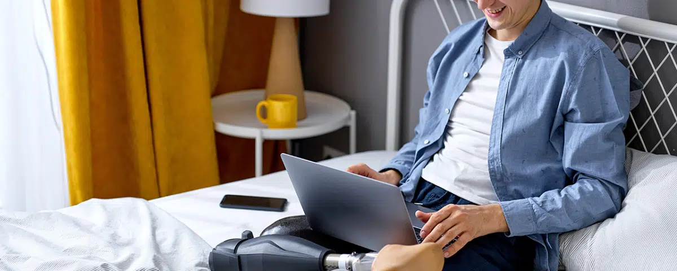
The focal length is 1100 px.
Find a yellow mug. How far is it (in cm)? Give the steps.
Position in the image: (278, 111)
Opposite edges: (256, 111), (295, 111)
Apparent size = 295 - 256 = 39 px
Real size: about 11.3 cm
Distance from the camera = focal length * real size / apparent size = 1100 * 11.3 / 39 = 318.7 cm
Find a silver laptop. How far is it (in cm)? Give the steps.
Position in the image: (353, 205)
Opposite edges: (284, 166), (421, 239)
Apparent size = sqrt((421 - 284)^2 + (239 - 166)^2) = 155 px
Real size: about 31.0 cm
Distance from the camera = focal length * real size / apparent size = 1100 * 31.0 / 155 = 220.0 cm
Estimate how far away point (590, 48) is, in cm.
229.9
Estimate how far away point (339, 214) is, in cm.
223.7
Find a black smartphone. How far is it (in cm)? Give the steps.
Position in the image: (253, 202)
Opposite edges: (220, 200), (285, 204)
Apparent size = sqrt((285 - 220)^2 + (204 - 200)^2) = 65 px
Real size: about 15.4 cm
Distance from the camera = focal length * real size / apparent size = 1100 * 15.4 / 65 = 260.6 cm
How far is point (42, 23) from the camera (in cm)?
292.1
